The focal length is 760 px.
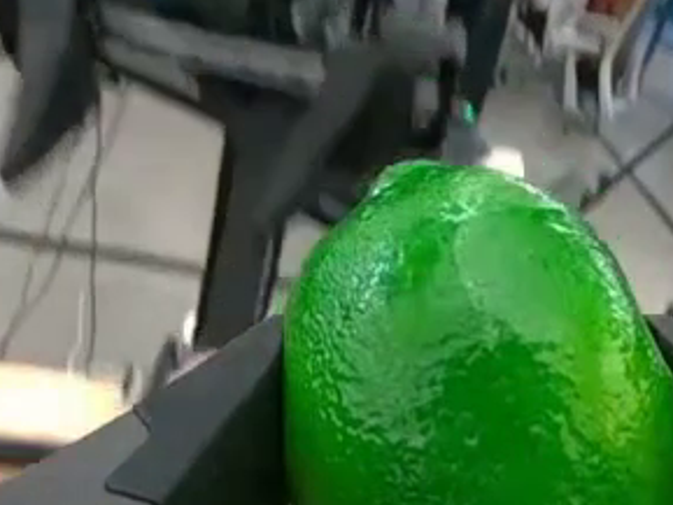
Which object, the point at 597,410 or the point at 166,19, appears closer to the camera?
the point at 597,410

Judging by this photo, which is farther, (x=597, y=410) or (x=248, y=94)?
(x=248, y=94)

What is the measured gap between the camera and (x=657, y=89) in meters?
5.367

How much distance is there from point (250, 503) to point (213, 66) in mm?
224

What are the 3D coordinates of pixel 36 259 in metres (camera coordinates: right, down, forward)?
(-0.933, 0.019, 2.440)

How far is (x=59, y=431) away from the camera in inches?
28.43

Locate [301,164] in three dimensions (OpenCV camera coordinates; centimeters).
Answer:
(-1.1, -2.9, 24.3)

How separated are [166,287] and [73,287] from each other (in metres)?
0.273

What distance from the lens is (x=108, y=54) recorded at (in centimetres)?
28.9

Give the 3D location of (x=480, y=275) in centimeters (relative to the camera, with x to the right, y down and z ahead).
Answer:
(1.6, 0.3, 8.2)

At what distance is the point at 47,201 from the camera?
2.745 meters

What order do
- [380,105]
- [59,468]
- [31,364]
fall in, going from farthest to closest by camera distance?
[31,364], [380,105], [59,468]

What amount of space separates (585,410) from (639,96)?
596.0 cm

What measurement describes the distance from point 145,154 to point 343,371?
327.0 centimetres

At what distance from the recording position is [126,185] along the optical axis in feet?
9.765

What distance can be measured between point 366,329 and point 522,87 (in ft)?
15.502

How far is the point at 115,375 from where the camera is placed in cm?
81.8

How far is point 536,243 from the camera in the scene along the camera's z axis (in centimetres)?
8.5

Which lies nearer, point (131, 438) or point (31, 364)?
point (131, 438)

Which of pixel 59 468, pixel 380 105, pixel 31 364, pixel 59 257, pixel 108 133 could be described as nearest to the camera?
pixel 59 468

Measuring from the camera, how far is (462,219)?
86 millimetres

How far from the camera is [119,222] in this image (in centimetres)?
272.6
